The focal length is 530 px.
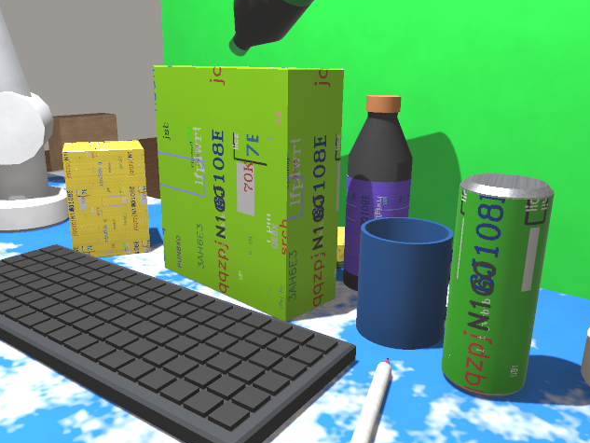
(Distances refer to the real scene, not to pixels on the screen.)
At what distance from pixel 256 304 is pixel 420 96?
1.916ft

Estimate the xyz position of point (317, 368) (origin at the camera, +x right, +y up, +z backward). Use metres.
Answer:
(0.014, -0.093, -0.337)

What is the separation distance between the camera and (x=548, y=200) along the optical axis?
0.300 m

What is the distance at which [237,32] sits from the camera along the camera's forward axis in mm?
775

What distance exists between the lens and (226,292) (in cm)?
47.3

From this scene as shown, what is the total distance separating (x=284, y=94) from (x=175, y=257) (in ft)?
0.716

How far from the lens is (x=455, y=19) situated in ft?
2.742

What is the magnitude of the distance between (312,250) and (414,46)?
1.905ft

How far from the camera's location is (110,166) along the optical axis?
542 mm

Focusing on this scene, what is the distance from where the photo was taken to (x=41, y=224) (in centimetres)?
65.2

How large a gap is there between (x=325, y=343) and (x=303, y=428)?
7.0cm

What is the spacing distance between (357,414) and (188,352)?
11.6 centimetres

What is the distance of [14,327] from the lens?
1.260ft

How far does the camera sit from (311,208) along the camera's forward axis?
0.422 metres

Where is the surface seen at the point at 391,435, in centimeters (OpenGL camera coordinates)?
(5.4, -12.0, -29.9)

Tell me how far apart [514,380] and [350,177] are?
0.215 m

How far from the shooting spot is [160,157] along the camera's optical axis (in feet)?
1.649

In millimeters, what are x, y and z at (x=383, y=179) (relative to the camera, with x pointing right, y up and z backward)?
(76, 36, -453)
